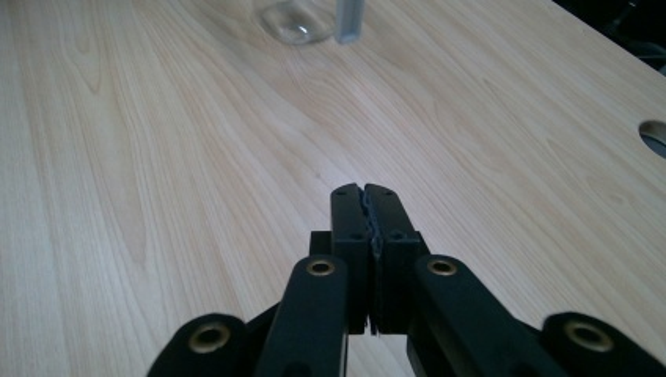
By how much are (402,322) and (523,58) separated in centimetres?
33.6

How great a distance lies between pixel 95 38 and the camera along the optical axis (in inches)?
10.89

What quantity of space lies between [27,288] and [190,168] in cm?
10.1

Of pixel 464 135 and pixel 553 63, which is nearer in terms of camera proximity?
pixel 464 135

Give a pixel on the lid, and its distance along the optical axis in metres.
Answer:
(349, 19), 0.264 metres

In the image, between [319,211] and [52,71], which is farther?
[52,71]

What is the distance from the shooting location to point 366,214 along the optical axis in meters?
0.095

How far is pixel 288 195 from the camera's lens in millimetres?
215

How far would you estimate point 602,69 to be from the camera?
0.329 meters

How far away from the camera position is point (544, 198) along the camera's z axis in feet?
0.772

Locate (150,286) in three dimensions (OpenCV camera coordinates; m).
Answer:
(-0.095, 0.051, 0.177)

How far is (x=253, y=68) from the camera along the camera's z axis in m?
0.277

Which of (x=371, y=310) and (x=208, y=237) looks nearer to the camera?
(x=371, y=310)

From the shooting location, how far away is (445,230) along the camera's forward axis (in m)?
0.214

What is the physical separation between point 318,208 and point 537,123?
0.200 meters

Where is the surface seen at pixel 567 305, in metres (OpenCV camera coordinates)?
(0.136, 0.067, 0.195)

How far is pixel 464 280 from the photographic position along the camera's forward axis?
6.6cm
